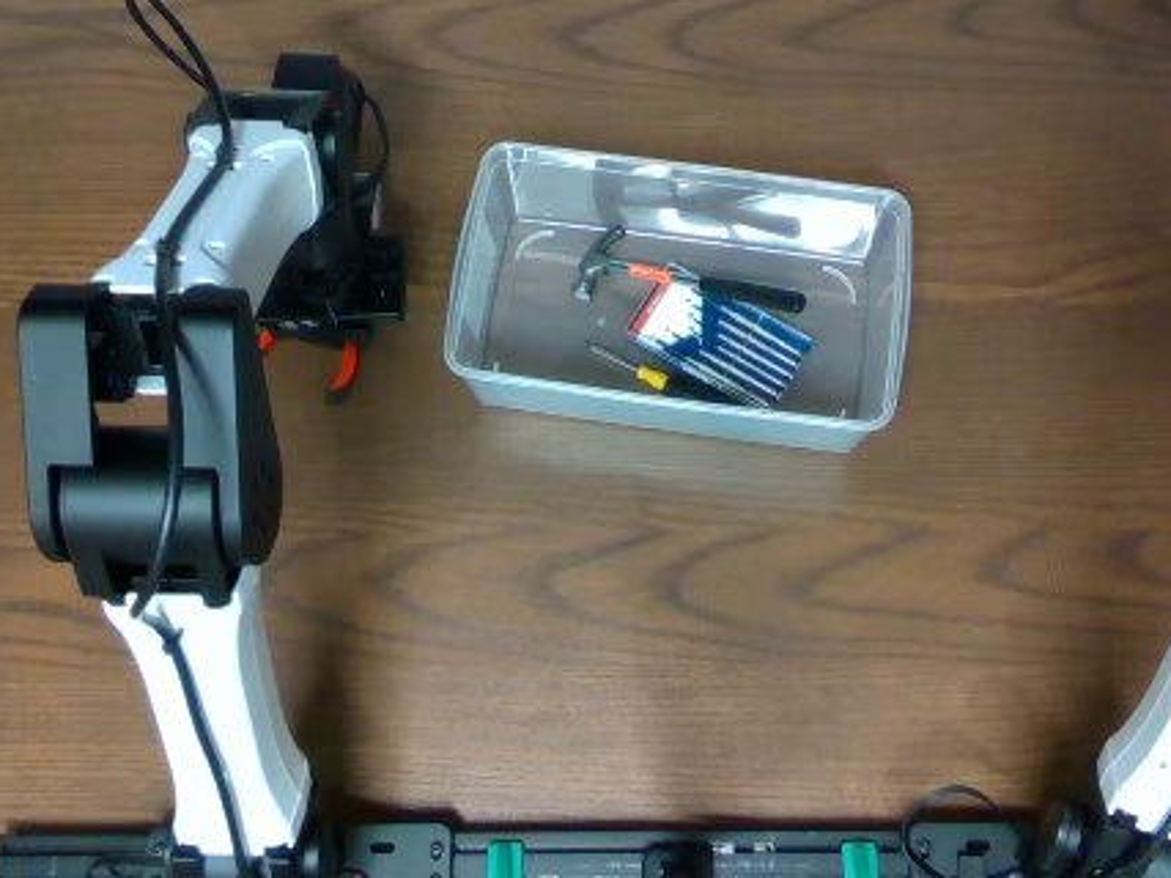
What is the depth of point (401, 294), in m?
0.864
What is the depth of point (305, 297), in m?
0.842
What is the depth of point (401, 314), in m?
0.860
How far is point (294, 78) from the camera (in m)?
0.790
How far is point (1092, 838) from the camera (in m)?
0.693
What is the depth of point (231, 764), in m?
0.631
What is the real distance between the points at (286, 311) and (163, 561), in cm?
33.6
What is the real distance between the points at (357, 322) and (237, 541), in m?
0.359
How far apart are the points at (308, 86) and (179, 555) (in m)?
0.356
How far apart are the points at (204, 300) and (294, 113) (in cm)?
19.9
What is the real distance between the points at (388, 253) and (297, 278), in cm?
8.0
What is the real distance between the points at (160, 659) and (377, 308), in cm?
33.2
